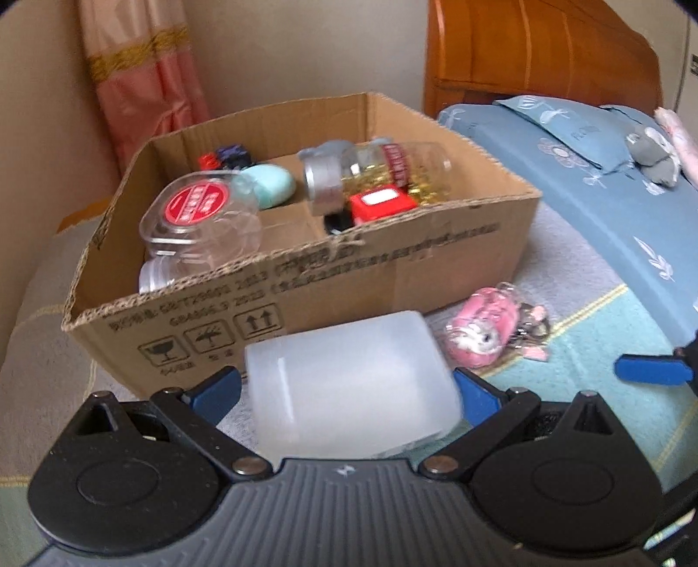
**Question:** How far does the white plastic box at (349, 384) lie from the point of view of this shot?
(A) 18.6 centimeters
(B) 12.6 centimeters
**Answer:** B

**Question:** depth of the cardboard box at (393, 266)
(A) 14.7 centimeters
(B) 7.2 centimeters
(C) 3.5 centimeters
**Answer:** A

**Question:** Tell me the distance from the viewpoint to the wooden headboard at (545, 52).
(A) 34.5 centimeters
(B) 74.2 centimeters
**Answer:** B

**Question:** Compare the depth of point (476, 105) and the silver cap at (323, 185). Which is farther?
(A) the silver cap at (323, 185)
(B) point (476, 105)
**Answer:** B

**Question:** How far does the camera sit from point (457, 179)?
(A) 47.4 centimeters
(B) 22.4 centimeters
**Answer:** B

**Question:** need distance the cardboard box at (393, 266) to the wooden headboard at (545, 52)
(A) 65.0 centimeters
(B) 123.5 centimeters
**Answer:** B

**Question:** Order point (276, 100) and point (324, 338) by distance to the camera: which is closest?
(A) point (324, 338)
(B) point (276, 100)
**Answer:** A

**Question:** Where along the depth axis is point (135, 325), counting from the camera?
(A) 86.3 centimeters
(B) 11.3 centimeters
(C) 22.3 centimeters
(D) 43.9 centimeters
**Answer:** B

